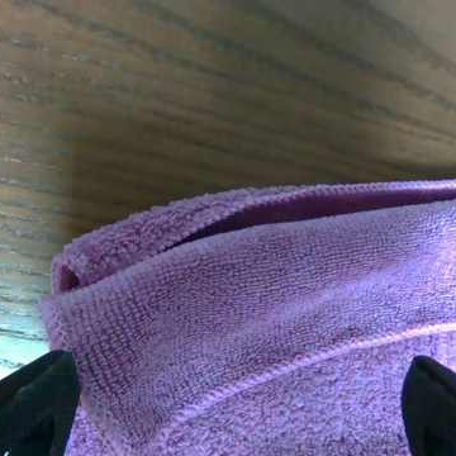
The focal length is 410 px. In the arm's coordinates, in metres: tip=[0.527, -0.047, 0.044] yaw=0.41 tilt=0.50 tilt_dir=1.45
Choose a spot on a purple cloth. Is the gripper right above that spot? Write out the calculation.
Purple cloth: at (247, 308)
Spot straight below the gripper: (209, 340)
Error right in the image: about 0.012 m
Error up in the image: about 0.009 m
Image right, in the arm's axes = (cos(yaw), sin(yaw)) = (cos(0.41), sin(0.41)) = (0.917, 0.399)
Image up, in the arm's axes = (-sin(yaw), cos(yaw)) = (-0.399, 0.917)
Move = error right * image right + error up * image up = 0.012 * (0.917, 0.399) + 0.009 * (-0.399, 0.917) = (0.007, 0.013) m
New position = tip + move = (0.527, -0.047) + (0.007, 0.013) = (0.534, -0.034) m
Length of the move = sqrt(0.007^2 + 0.013^2) = 0.015 m
Lined up (within 0.02 m)? 0.015 < 0.02, so yes
